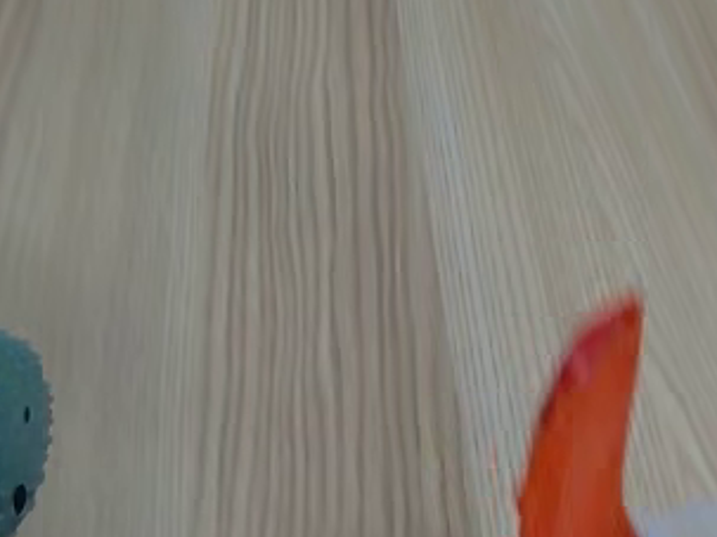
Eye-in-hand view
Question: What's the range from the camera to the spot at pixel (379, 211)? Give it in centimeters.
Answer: around 35.1 centimeters

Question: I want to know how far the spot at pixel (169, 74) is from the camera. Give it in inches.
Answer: around 14.9 inches

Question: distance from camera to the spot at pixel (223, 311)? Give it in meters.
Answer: around 0.305 meters

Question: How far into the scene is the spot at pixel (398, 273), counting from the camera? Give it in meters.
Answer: around 0.331 meters

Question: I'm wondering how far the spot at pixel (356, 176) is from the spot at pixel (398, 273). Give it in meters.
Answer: around 0.050 meters

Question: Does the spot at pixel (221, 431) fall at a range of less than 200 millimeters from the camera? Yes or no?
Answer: no

